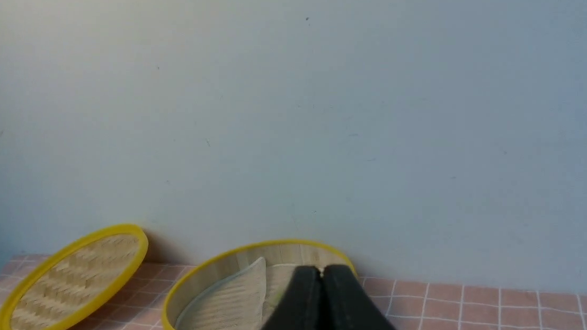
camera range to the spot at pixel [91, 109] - 86.0 cm
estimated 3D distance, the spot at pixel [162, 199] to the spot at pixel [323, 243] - 30.9 cm
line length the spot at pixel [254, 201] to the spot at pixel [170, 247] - 22.2 cm
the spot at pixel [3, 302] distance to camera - 83.2 cm
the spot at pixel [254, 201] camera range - 79.5 cm
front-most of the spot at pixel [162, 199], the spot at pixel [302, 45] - the spot at pixel [302, 45]
